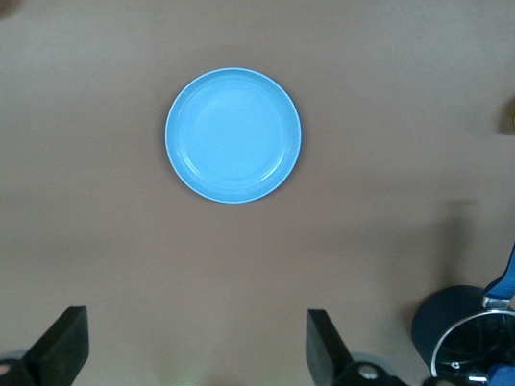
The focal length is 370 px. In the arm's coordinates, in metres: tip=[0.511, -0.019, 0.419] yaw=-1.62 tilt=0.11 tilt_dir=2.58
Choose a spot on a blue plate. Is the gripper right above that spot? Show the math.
Blue plate: pixel (232, 135)
Spot straight below the gripper: (229, 164)
Gap right in the picture: about 0.005 m
Gap up in the picture: about 0.044 m
Picture right, in the arm's axes = (cos(yaw), sin(yaw)) = (cos(-1.62), sin(-1.62)) = (-0.049, -0.999)
Picture up, in the arm's axes = (-sin(yaw), cos(yaw)) = (0.999, -0.049)
Move = gap right * picture right + gap up * picture up = 0.005 * (-0.049, -0.999) + 0.044 * (0.999, -0.049) = (0.044, -0.007) m
Target = tip + move = (0.511, -0.019) + (0.044, -0.007) = (0.555, -0.026) m
Distance to move = sqrt(0.044^2 + (-0.007)^2) = 0.045 m
Lined up (within 0.02 m)? 0.045 >= 0.02, so no
